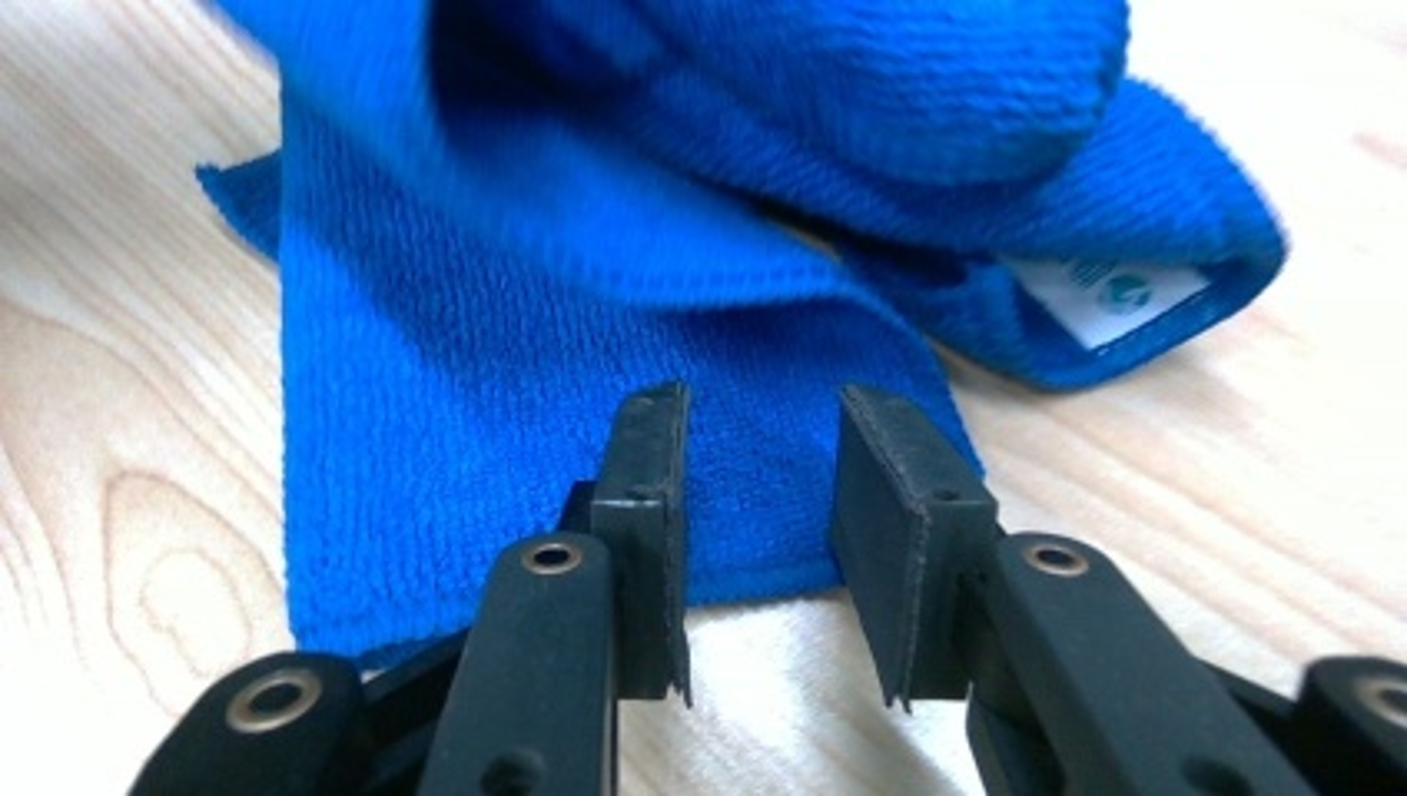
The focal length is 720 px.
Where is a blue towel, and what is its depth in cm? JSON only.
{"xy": [496, 280], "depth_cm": 13.5}
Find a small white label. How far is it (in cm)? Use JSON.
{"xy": [1100, 300], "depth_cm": 12.5}
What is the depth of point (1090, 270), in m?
0.125
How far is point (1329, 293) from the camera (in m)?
0.135
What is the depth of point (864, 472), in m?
0.079
